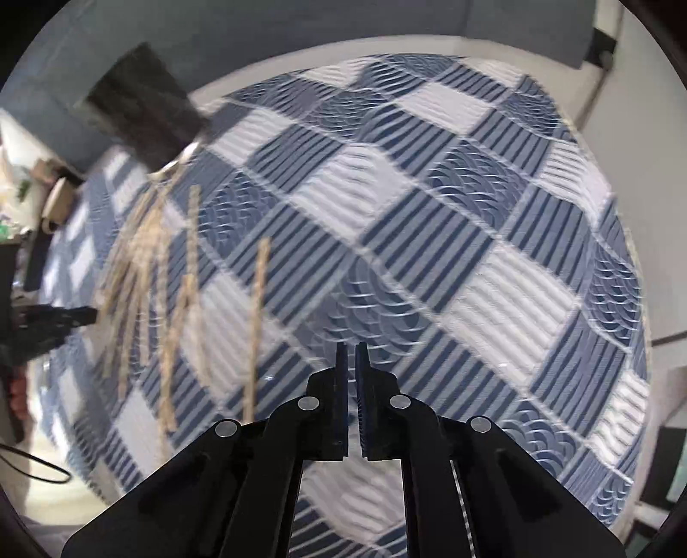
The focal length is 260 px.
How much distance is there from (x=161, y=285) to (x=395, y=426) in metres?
0.23

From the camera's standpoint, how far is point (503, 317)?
0.14m

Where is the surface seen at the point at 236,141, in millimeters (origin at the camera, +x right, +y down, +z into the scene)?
(-115, -157, 242)

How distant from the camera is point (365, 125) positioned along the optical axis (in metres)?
0.21

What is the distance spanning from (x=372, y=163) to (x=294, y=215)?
0.07 metres

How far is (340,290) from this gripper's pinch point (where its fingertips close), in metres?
0.05

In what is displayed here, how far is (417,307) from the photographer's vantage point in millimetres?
158

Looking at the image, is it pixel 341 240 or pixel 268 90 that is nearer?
pixel 341 240

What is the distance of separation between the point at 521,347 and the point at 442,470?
0.13 meters

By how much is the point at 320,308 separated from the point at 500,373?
0.12 m

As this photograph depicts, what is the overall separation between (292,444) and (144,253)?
273 mm

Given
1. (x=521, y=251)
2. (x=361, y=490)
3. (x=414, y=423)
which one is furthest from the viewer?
(x=521, y=251)

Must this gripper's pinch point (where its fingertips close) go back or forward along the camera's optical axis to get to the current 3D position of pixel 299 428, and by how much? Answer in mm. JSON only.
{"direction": "back", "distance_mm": 67}

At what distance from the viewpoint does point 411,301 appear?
6.30 inches

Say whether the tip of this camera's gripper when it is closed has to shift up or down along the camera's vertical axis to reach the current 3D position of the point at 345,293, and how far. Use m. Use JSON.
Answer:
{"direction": "up", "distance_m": 0.031}

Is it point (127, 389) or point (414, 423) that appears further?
point (127, 389)

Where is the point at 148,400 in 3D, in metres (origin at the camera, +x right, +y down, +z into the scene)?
(-0.176, 0.105, 0.175)

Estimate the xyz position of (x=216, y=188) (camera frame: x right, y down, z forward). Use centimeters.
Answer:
(-12.3, -9.5, 22.5)

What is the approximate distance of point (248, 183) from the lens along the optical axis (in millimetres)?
216

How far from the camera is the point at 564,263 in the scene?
5.61 inches

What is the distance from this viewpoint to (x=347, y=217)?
0.608 feet

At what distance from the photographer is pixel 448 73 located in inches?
8.68

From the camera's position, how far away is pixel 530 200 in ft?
0.53

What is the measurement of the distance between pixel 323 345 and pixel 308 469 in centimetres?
8.5

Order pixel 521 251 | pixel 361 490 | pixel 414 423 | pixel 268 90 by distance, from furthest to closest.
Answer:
pixel 268 90 → pixel 521 251 → pixel 361 490 → pixel 414 423

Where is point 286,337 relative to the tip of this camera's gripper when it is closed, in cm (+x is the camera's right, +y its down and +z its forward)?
(-3.8, -0.2, 3.9)

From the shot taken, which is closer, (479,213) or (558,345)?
(558,345)
